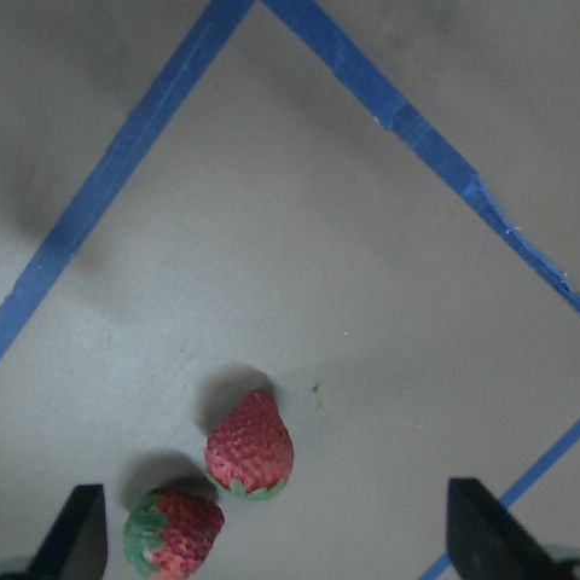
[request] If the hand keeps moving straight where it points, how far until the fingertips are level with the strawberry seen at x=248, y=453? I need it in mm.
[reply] Roughly 31 mm
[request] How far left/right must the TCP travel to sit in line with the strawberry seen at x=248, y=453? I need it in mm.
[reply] 6 mm to the left
